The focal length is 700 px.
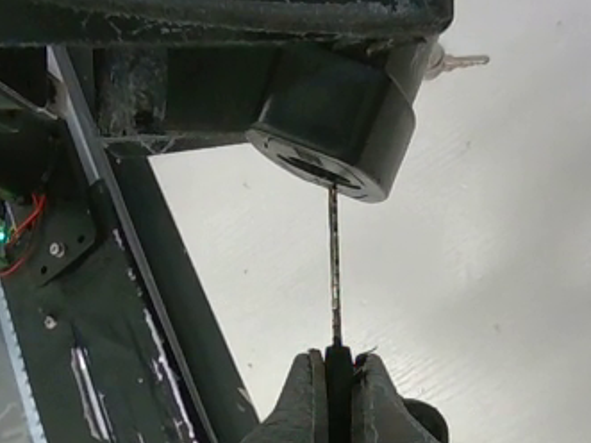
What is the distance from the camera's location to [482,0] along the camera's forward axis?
41.1cm

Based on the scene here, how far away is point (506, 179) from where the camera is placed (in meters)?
0.374

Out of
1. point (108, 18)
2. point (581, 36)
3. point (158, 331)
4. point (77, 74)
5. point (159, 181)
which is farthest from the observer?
point (77, 74)

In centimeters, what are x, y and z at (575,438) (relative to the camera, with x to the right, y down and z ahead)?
(13.5, 10.4, 31.8)

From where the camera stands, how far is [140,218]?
511 millimetres

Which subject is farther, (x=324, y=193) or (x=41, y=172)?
(x=41, y=172)

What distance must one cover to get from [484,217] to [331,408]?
0.282 m

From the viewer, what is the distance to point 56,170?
0.546 m

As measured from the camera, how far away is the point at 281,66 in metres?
0.117

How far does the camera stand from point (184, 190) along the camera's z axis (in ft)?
1.613

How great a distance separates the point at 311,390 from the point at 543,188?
11.10 inches

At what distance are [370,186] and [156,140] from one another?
6.9 cm

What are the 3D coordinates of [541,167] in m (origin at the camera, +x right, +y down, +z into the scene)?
(0.131, -0.029, 0.365)

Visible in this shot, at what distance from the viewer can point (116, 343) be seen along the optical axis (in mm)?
480

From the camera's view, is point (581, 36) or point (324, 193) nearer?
point (581, 36)

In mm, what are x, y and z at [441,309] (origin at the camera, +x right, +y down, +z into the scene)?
(80, 48, 372)

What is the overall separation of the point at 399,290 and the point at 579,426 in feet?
0.395

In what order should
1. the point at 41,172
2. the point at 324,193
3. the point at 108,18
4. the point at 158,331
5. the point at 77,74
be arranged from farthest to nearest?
the point at 77,74
the point at 41,172
the point at 158,331
the point at 324,193
the point at 108,18

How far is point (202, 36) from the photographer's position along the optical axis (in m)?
0.111

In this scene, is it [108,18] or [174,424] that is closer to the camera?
[108,18]

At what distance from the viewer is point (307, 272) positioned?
0.422 meters

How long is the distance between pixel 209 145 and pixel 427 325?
0.227 metres

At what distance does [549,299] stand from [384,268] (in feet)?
0.311
